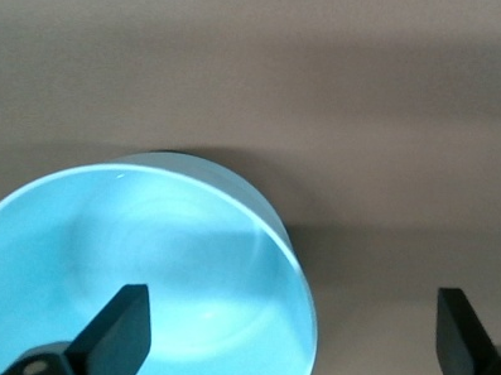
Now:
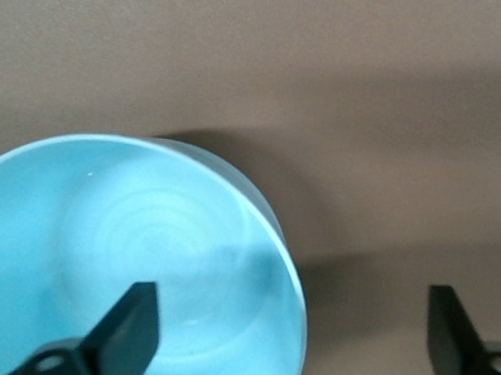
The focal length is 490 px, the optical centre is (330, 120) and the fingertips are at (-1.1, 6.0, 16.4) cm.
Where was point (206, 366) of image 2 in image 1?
[220, 355]
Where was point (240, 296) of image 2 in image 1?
[249, 290]
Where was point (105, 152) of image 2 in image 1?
[119, 172]
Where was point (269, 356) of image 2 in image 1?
[279, 346]
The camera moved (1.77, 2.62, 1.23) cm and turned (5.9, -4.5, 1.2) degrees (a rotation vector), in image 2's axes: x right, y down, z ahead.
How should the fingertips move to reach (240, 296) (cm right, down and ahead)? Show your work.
In image 1: (249, 290)
Lens distortion: small
With the camera's turn undone = (249, 290) rotated by (-5.9, 4.5, -1.2) degrees = (290, 348)
Shift in y = 348 - 296 = 52 px
Pixels from centre = 348 - 120 = 228 px
Depth = (focal length · move down - pixels from centre · move ahead) / shift = (490 · 2.62 - 228 · 1.23) / 52 = (1283.8 - 280.44) / 52 = 1003.36 / 52 = 19.3 cm
Right of the camera = (x - centre x) · depth / focal length = (240 - 330) · 19.3 / 490 = -3.5 cm
Down from the camera = (y - centre y) · depth / focal length = (296 - 120) · 19.3 / 490 = 6.9 cm
Offset = (right, down, depth) - fingertips = (-3.5, 6.9, 19.3) - (-1.1, 6.0, 16.4) = (-2.4, 0.9, 2.9) cm
Between the fingers? no
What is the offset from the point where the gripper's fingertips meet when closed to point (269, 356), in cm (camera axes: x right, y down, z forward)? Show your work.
In image 1: (279, 346)
Lens distortion: small
With the camera's turn undone = (279, 346) rotated by (-5.9, 4.5, -1.2) degrees = (321, 410)
Shift in y = 410 - 356 = 54 px
Pixels from centre = 410 - 120 = 290 px
Depth = (focal length · move down - pixels from centre · move ahead) / shift = (490 · 2.62 - 290 · 1.23) / 54 = (1283.8 - 356.7) / 54 = 927.1 / 54 = 17.2 cm
Right of the camera = (x - centre x) · depth / focal length = (269 - 330) · 17.2 / 490 = -2.1 cm
Down from the camera = (y - centre y) · depth / focal length = (356 - 120) · 17.2 / 490 = 8.3 cm
Offset = (right, down, depth) - fingertips = (-2.1, 8.3, 17.2) - (-1.1, 6.0, 16.4) = (-1.0, 2.3, 0.8) cm
Between the fingers? no
